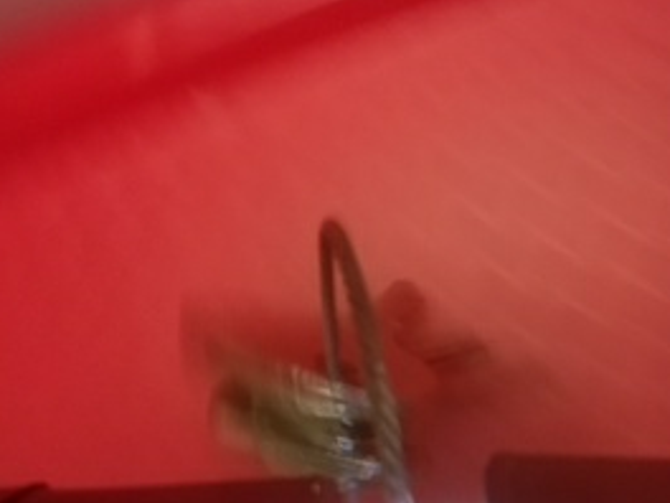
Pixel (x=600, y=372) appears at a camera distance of 0.158 metres.
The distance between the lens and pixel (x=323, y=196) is 0.163 metres.
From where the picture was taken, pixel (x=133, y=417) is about 0.169 metres away.
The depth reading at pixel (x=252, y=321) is 0.165 metres.
